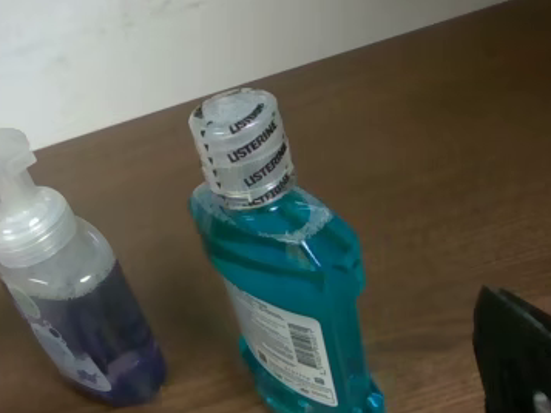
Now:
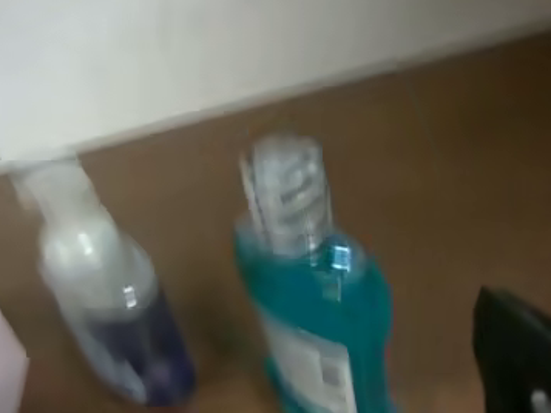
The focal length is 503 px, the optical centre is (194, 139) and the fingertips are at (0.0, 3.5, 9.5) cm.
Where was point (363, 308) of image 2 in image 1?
[332, 271]
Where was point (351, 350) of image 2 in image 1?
[322, 320]
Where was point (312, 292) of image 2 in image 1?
[275, 255]
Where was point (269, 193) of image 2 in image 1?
[222, 150]
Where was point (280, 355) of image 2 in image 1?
[249, 332]
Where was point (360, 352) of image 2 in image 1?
[332, 320]
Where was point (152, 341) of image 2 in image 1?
[114, 332]
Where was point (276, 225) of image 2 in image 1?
[233, 188]
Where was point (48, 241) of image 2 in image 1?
out of view
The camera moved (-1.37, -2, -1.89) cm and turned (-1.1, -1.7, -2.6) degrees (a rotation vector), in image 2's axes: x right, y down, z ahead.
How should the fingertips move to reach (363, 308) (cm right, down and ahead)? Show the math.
Match in image 1: (332, 271)
Lens distortion: small
Without the rotation = (332, 271) rotated by (1.1, 1.7, 2.6) degrees = (341, 268)
Disparity in y = 268 - 308 = -40 px
Pixels from centre = 268 - 139 = 129 px
Depth = (focal length * move down - pixels from centre * move ahead) / disparity = (503 * (-2) - 129 * (-1.89)) / (-40) = (-1006 - (-243.81)) / (-40) = -762.19 / (-40) = 19.1 cm
Right of the camera = (x - centre x) * depth / focal length = (363 - 194) * 19.1 / 503 = 6.4 cm
Down from the camera = (y - centre y) * depth / focal length = (308 - 139) * 19.1 / 503 = 6.4 cm
From the fingertips = (right, down, depth) - fingertips = (6.4, 6.4, 19.1) - (0.0, 3.5, 9.5) = (6.4, 2.9, 9.6) cm
Is that point where the fingertips would close? no
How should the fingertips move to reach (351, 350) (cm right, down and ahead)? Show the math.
Match in image 1: (322, 320)
Lens distortion: small
Without the rotation = (322, 320) rotated by (1.1, 1.7, 2.6) degrees = (329, 316)
Disparity in y = 316 - 350 = -34 px
Pixels from centre = 316 - 139 = 177 px
Depth = (focal length * move down - pixels from centre * move ahead) / disparity = (503 * (-2) - 177 * (-1.89)) / (-34) = (-1006 - (-334.53)) / (-34) = -671.47 / (-34) = 19.7 cm
Right of the camera = (x - centre x) * depth / focal length = (351 - 194) * 19.7 / 503 = 6.1 cm
Down from the camera = (y - centre y) * depth / focal length = (350 - 139) * 19.7 / 503 = 8.3 cm
From the fingertips = (right, down, depth) - fingertips = (6.1, 8.3, 19.7) - (0.0, 3.5, 9.5) = (6.1, 4.8, 10.2) cm
Is that point where the fingertips would close? no
